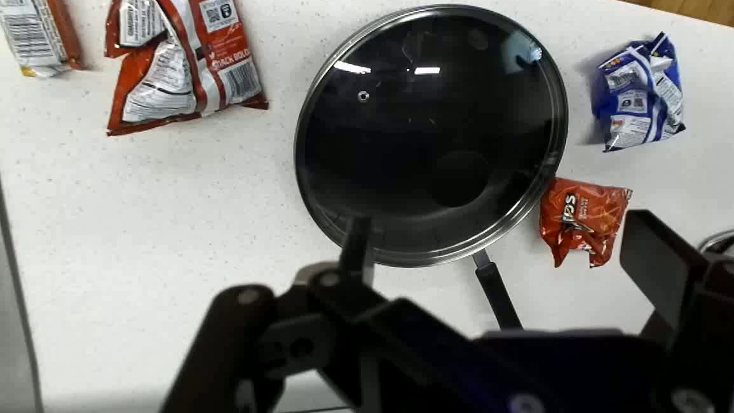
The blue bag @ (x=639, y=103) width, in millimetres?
96
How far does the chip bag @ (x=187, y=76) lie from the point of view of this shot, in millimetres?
354
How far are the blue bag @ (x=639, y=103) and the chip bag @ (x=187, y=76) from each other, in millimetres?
465
